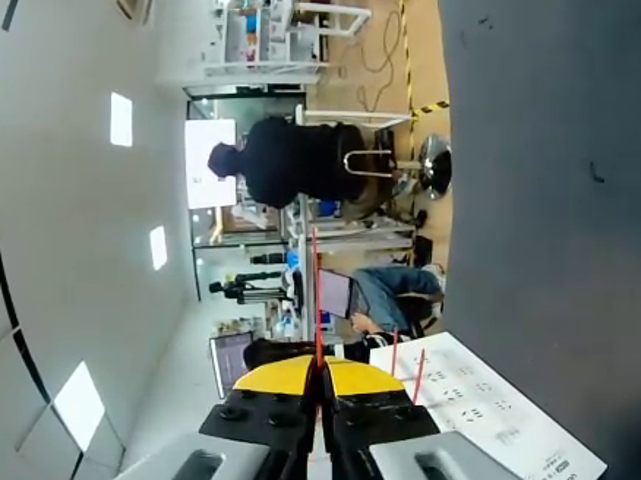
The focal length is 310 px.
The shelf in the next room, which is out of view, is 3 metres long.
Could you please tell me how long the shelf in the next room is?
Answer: The shelf in the next room is 3 metres long.
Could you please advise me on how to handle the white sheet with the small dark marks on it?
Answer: Hold it gently by its edges.
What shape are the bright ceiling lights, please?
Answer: Flat, four-sided panels.
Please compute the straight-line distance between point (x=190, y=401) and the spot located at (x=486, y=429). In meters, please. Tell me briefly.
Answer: About 3.83 metres.
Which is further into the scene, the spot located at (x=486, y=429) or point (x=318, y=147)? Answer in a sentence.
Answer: Point (x=318, y=147), it's more distant.
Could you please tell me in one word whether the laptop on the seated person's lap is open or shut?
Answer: Open
